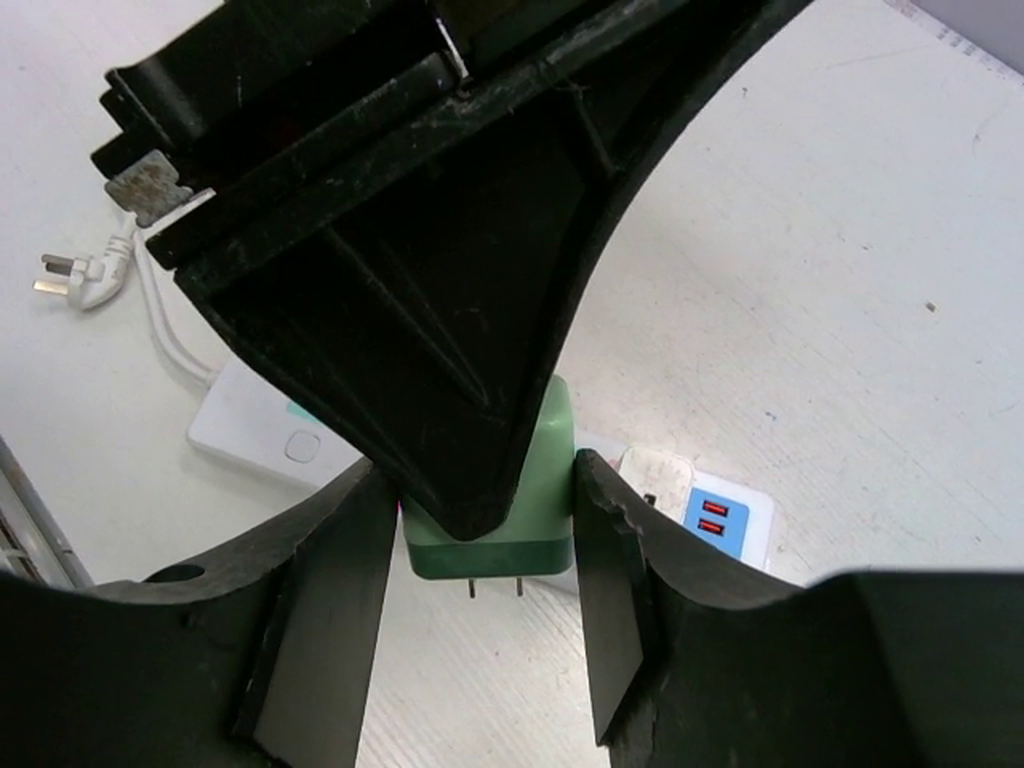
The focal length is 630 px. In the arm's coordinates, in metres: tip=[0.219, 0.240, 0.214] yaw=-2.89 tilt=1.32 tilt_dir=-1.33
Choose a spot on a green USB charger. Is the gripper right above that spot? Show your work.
Green USB charger: pixel (532, 544)
Going straight down, the gripper lands at: (485, 463)
Error right in the image ≈ 0.012 m
Error up in the image ≈ -0.019 m
Image right, in the arm's axes = (cos(yaw), sin(yaw)) = (cos(-2.89), sin(-2.89)) = (-0.969, -0.249)
Image up, in the arm's axes = (-sin(yaw), cos(yaw)) = (0.249, -0.969)
Move = error right × image right + error up × image up = 0.012 × (-0.969, -0.249) + (-0.019) × (0.249, -0.969) = (-0.016, 0.015) m
Target = tip + move = (0.219, 0.240) + (-0.016, 0.015) = (0.203, 0.255) m
Distance to move = √((-0.016)² + 0.015²) = 0.022 m
Lined up (within 0.02 m)? 0.022 ≥ 0.02, so no
